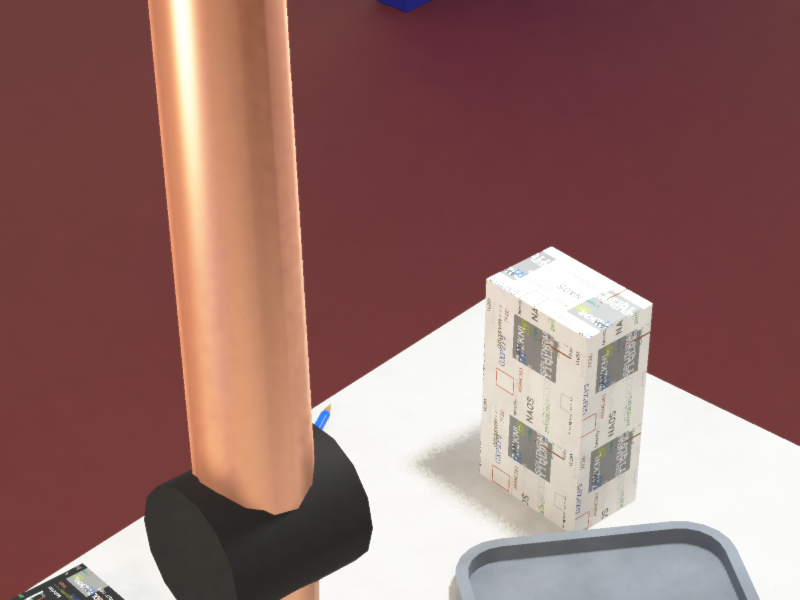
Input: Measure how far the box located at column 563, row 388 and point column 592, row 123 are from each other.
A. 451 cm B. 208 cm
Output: B.
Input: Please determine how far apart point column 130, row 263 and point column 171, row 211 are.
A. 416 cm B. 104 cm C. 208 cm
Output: C.
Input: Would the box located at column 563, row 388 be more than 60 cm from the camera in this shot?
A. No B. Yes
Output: B.
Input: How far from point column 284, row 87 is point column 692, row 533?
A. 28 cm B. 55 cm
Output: B.
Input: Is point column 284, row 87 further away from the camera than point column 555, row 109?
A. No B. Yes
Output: A.
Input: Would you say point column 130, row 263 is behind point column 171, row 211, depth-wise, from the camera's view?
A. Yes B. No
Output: A.
